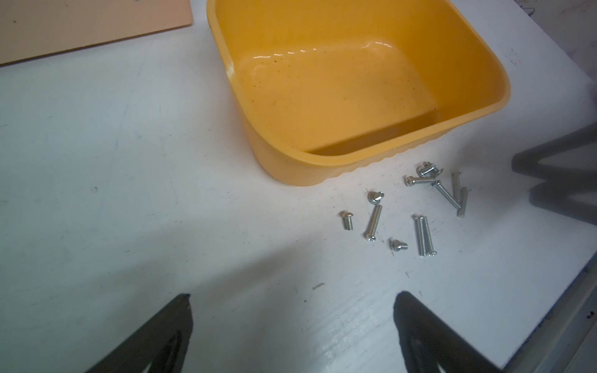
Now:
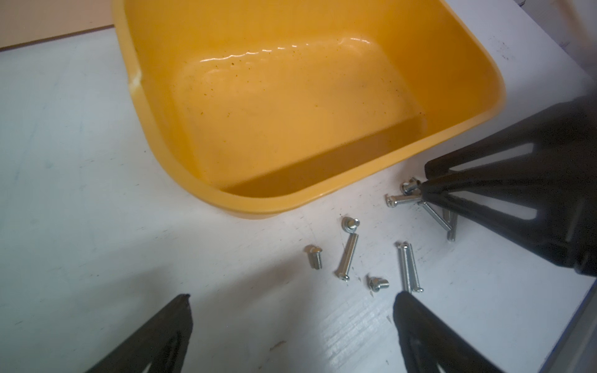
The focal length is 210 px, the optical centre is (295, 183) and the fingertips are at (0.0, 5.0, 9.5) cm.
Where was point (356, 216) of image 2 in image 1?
[380, 190]
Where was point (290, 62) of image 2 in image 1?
[322, 61]
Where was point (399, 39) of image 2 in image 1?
[417, 43]
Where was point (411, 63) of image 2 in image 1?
[427, 64]
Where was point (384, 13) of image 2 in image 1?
[405, 21]
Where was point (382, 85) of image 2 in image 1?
[401, 83]
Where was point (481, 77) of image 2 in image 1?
[489, 76]
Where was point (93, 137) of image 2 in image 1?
[170, 116]
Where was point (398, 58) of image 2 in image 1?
[415, 60]
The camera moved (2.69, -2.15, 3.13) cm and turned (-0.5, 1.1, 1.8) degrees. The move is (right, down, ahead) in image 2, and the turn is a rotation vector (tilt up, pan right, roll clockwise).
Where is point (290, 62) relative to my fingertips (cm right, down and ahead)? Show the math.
Same point in image 1: (322, 61)
Lens distortion: small
Without the rotation = (322, 61) rotated by (0.5, -1.1, -1.8) degrees = (314, 58)
Shift in x = 314 − 290 = 24 px
Pixels from centre = 314 − 295 = 19 px
Depth = (focal length × move right − pixels from centre × move ahead) ÷ shift = (210 × 2.69 − 19 × 3.13) ÷ 24 = (564.9 − 59.47) ÷ 24 = 505.43 ÷ 24 = 21.1 cm
Right of the camera ≈ -0.5 cm
Down from the camera ≈ -11.5 cm
Offset = (right, down, depth) − fingertips = (-0.5, -11.5, 21.1) − (0.0, 5.0, 9.5) = (-0.5, -16.5, 11.6) cm
Between the fingers? no
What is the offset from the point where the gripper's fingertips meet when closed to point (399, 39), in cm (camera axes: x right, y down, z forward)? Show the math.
Same point in image 1: (417, 43)
Lens distortion: small
Without the rotation = (417, 43) rotated by (0.5, -1.1, -1.8) degrees = (408, 38)
Shift in x = 408 − 399 = 9 px, too small to triangulate
Depth ≈ 22.0 cm
Right of the camera ≈ 11.0 cm
Down from the camera ≈ -14.2 cm
Offset = (right, down, depth) − fingertips = (11.0, -14.2, 22.0) − (0.0, 5.0, 9.5) = (11.0, -19.2, 12.5) cm
Between the fingers? no
